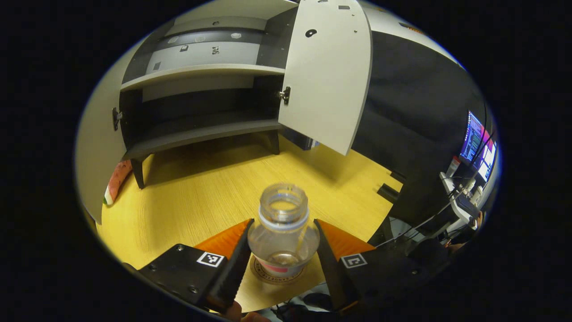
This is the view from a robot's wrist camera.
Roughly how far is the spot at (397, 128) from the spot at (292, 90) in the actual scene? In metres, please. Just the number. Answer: 0.821
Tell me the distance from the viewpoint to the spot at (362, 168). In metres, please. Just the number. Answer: 0.448
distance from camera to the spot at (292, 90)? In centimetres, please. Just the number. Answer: 32.0
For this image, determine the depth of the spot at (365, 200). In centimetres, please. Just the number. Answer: 32.1
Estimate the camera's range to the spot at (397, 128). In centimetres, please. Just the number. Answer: 70.3
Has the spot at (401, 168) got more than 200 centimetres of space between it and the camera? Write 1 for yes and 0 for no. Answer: 0
